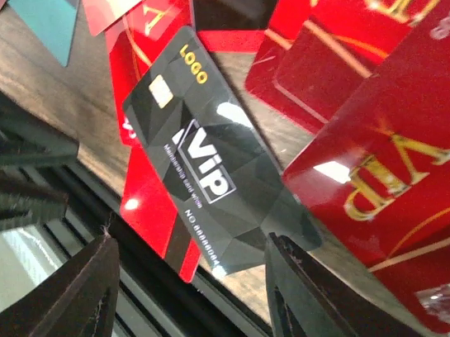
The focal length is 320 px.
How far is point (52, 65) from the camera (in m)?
0.193
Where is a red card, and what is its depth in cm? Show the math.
Pixel: (149, 209)
Endpoints: (127, 173), (188, 282)
Size in pixels = √((188 - 127)² + (282 - 173)²) = 125 px
Actual size ≈ 5.9 cm
Distance = focal length · actual size / size in pixels = 320 · 5.9 / 125 = 15.1 cm
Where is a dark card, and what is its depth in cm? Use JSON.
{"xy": [215, 165], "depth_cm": 11.8}
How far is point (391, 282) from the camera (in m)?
0.084
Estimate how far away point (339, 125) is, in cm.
8.4
